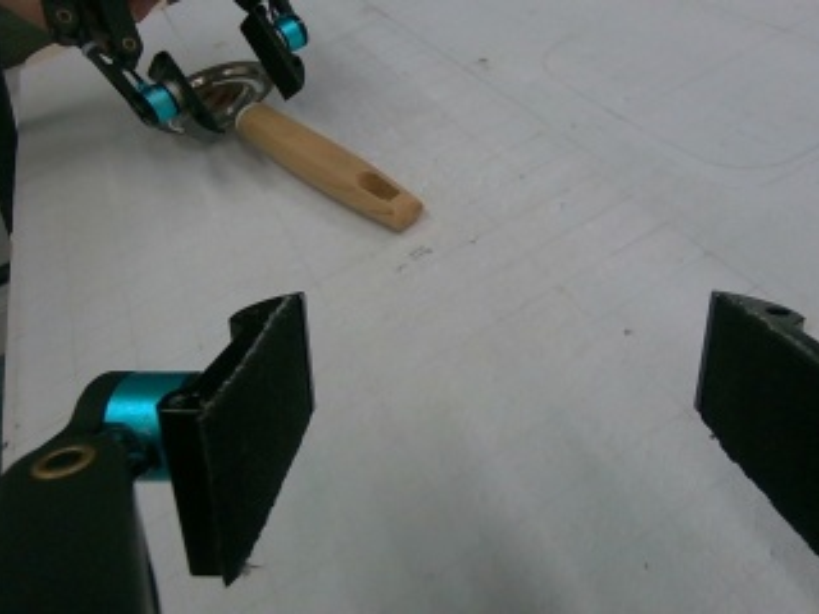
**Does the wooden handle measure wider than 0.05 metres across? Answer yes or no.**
No.

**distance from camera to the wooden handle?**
0.250 metres.

